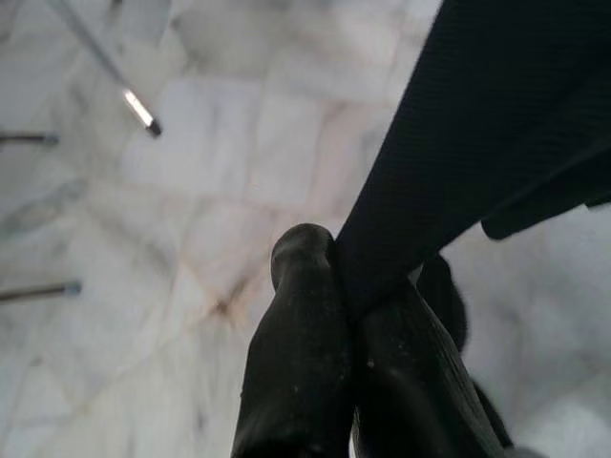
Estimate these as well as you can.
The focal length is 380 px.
In terms of depth, which comes first from the camera: pixel (94, 139) or pixel (326, 181)?
Options: pixel (94, 139) | pixel (326, 181)
pixel (326, 181)
Next: pixel (168, 31) or pixel (232, 273), which is closer to the camera?
Options: pixel (232, 273) | pixel (168, 31)
pixel (232, 273)
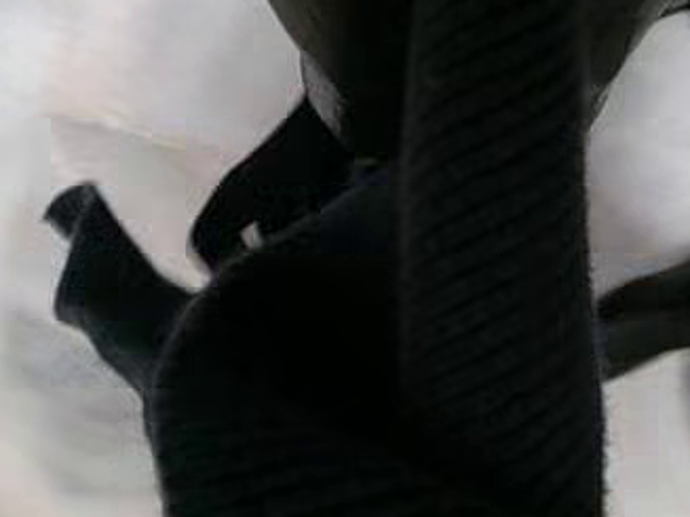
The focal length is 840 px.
In terms of depth, which comes first from the camera: pixel (17, 359) or pixel (669, 281)?
Options: pixel (17, 359) | pixel (669, 281)
pixel (669, 281)
